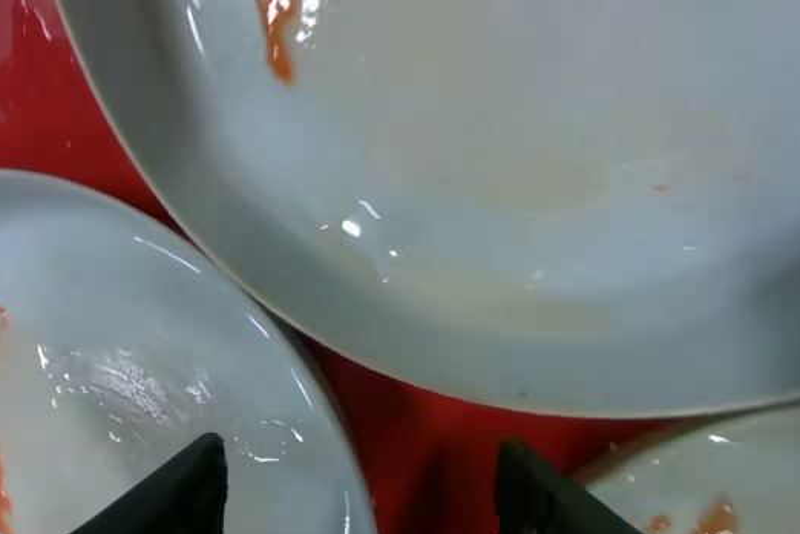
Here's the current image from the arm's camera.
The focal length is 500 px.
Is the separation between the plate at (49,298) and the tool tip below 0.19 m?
yes
